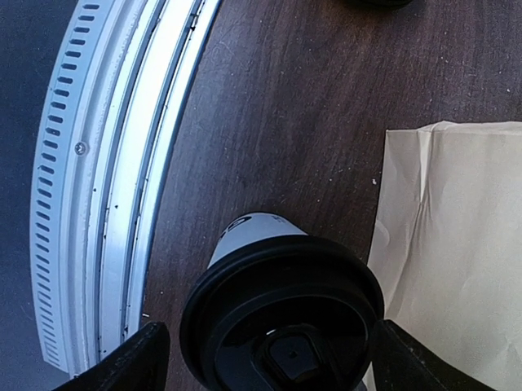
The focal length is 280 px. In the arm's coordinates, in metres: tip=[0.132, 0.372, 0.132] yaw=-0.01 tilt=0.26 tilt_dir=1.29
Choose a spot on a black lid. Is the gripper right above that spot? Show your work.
Black lid: at (281, 305)
Spot straight below the gripper: (269, 341)
Error right in the picture: about 0.005 m
Error up in the picture: about 0.016 m
Picture right, in the arm's axes = (cos(yaw), sin(yaw)) = (cos(-0.01), sin(-0.01)) = (1.000, -0.010)
Picture up, in the arm's axes = (-sin(yaw), cos(yaw)) = (0.010, 1.000)
Move = error right * picture right + error up * picture up = 0.005 * (1.000, -0.010) + 0.016 * (0.010, 1.000) = (0.005, 0.016) m
Goal = tip + move = (0.132, 0.372) + (0.005, 0.016) = (0.137, 0.388) m
Length of the move = sqrt(0.005^2 + 0.016^2) = 0.017 m
Lined up (within 0.02 m)? 0.017 < 0.02, so yes
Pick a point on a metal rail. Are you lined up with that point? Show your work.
Metal rail: at (107, 163)
Spot straight below the gripper: (269, 341)
Error right in the picture: about -0.116 m
Error up in the picture: about 0.065 m
Picture right, in the arm's axes = (cos(yaw), sin(yaw)) = (cos(-0.01), sin(-0.01)) = (1.000, -0.010)
Picture up, in the arm's axes = (-sin(yaw), cos(yaw)) = (0.010, 1.000)
Move = error right * picture right + error up * picture up = -0.116 * (1.000, -0.010) + 0.065 * (0.010, 1.000) = (-0.115, 0.066) m
Goal = tip + move = (0.132, 0.372) + (-0.115, 0.066) = (0.017, 0.438) m
Length of the move = sqrt((-0.115)^2 + 0.066^2) = 0.133 m
Lined up (within 0.02 m)? 0.133 >= 0.02, so no
